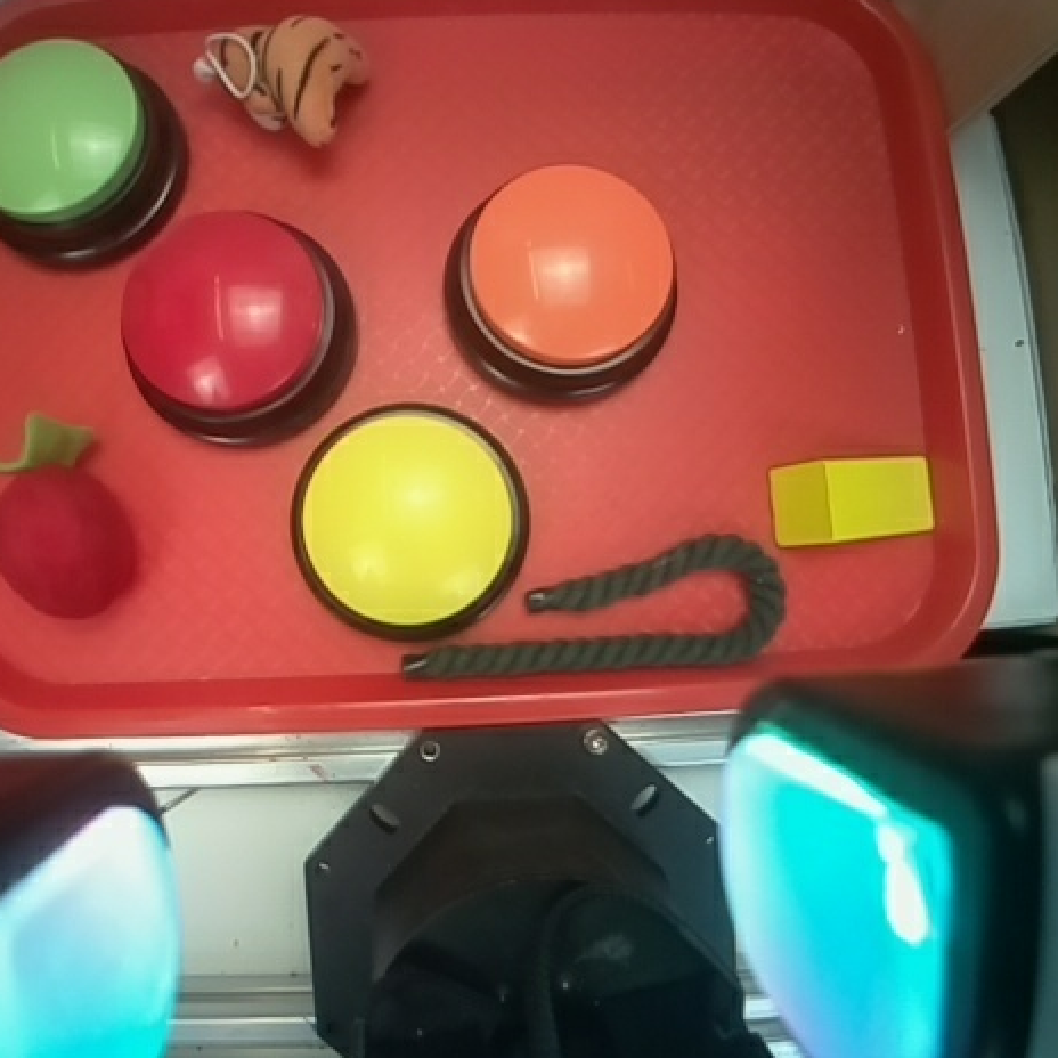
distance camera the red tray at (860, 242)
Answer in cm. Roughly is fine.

Roughly 30cm.

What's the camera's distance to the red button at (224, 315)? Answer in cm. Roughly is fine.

Maybe 26cm.

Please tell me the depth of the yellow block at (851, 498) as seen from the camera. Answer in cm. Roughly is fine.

It's roughly 28cm from the lens.

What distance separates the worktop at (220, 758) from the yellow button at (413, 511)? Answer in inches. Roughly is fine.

It comes to 5in.

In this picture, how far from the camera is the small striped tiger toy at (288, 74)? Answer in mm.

266mm or so.

